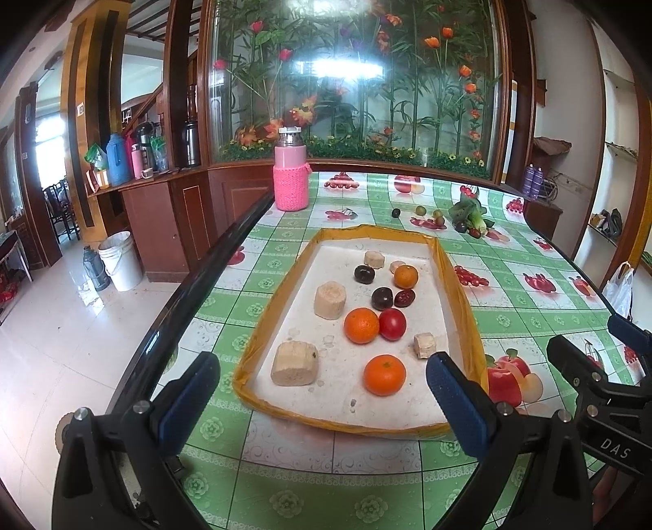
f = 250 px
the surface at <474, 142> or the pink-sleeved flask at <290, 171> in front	pink-sleeved flask at <290, 171>
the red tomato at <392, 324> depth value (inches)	9.3
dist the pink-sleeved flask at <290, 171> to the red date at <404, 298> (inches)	13.9
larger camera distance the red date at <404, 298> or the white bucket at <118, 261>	white bucket
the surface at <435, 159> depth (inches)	49.3
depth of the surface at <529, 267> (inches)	15.1
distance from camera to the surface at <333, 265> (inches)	14.0
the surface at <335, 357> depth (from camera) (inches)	8.9
